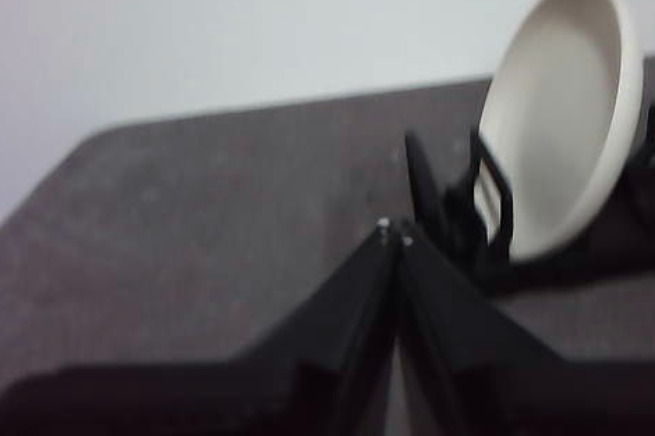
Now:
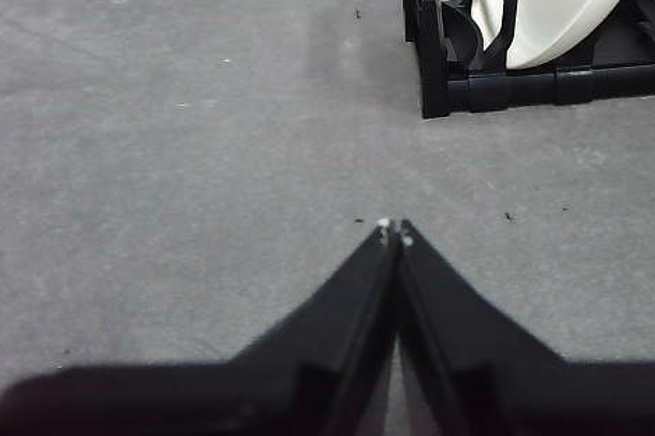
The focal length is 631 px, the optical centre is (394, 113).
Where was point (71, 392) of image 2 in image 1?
on the gripper
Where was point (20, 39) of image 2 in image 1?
[58, 244]
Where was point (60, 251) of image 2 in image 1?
out of view
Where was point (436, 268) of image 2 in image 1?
on the gripper
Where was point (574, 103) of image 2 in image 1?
[577, 286]
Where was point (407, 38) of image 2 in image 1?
[416, 220]
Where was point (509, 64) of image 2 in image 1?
[512, 258]
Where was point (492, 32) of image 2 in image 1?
[494, 222]
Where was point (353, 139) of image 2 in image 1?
hidden
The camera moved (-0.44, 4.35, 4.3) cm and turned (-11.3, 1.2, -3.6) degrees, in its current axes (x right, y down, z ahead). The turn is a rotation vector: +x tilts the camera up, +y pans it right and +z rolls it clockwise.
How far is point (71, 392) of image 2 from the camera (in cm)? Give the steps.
Same point in image 1: it moves with the camera, so can't triangulate
Depth ≈ 5.4 cm
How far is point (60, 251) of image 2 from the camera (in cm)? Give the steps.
Same point in image 1: out of view, so can't triangulate
Depth ≈ 30.3 cm
